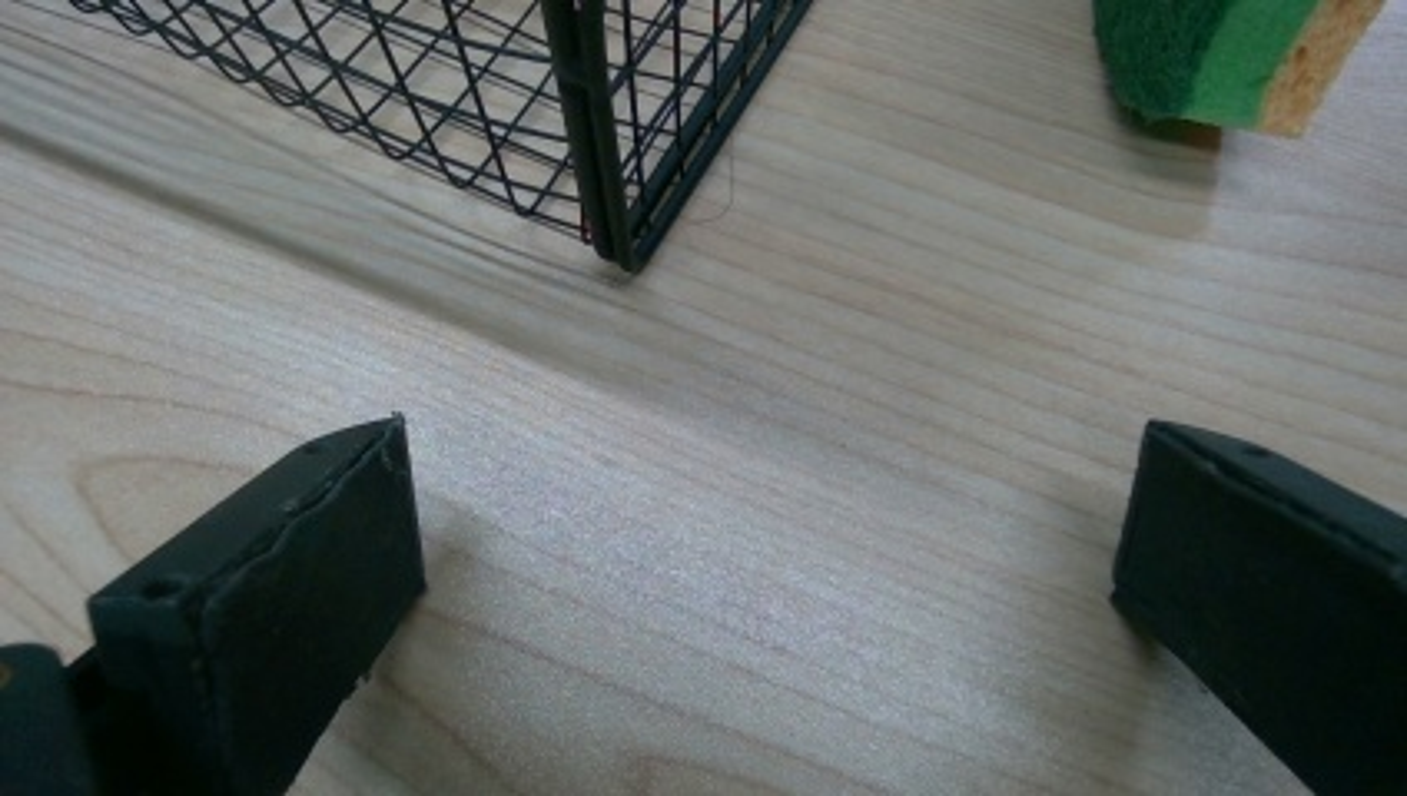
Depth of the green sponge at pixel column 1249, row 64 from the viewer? 109 millimetres.
